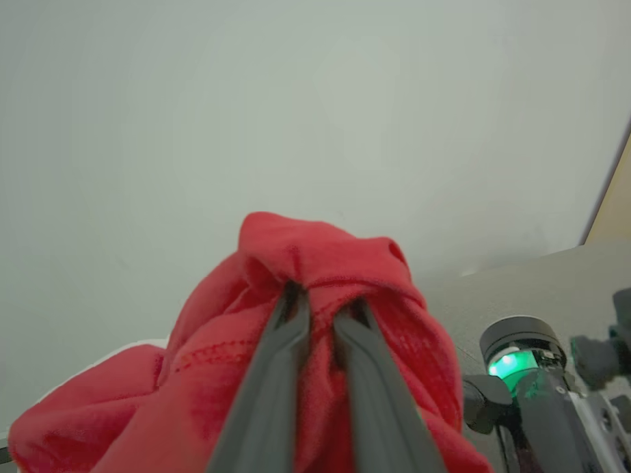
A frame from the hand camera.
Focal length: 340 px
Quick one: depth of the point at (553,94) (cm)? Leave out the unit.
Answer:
100.4
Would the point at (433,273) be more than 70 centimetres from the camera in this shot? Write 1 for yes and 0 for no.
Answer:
1
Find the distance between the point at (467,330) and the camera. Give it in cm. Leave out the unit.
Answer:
53.3
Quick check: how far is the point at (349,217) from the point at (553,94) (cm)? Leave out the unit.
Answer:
78.4
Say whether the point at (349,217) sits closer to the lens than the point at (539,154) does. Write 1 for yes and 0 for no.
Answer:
1
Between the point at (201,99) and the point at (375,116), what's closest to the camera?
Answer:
point at (201,99)
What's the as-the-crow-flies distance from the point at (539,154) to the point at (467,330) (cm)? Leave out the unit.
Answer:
84.3
